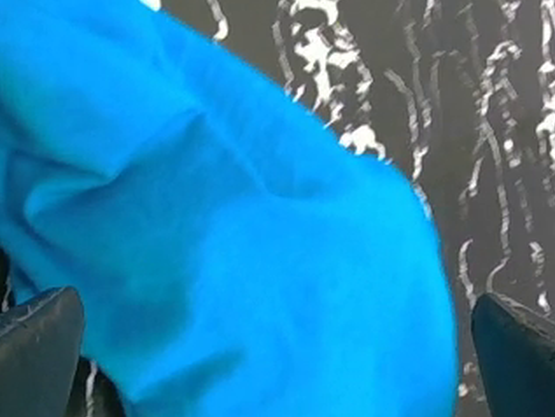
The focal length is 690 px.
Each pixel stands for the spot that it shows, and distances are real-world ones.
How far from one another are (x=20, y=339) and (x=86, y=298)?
11.7 cm

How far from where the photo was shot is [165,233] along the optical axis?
0.749 ft

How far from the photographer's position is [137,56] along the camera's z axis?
0.243 m

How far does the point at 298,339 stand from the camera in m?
0.240

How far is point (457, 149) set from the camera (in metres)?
0.418

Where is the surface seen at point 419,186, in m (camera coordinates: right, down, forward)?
(0.081, -0.012, 0.387)

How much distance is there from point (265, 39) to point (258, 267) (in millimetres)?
154

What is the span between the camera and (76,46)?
0.212 m

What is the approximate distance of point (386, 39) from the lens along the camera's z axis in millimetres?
403

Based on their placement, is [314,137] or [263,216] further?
[314,137]

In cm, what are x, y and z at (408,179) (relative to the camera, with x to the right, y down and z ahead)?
(7.4, -1.6, 38.4)

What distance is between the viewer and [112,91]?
22.4cm

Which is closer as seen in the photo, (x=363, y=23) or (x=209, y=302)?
(x=209, y=302)

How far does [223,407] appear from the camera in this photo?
9.00 inches

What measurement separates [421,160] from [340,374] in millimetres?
177

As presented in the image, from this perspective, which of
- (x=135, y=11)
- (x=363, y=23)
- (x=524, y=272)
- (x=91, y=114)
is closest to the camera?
(x=91, y=114)

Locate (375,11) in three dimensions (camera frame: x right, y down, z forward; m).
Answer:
(0.058, -0.116, 0.404)

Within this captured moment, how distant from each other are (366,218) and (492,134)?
21.6 centimetres

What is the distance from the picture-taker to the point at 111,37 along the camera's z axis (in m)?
0.240

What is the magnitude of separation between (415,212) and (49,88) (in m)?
0.162

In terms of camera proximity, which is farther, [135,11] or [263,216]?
[135,11]

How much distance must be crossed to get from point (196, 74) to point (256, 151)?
49 millimetres

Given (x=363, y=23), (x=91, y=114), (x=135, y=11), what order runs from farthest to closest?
(x=363, y=23), (x=135, y=11), (x=91, y=114)
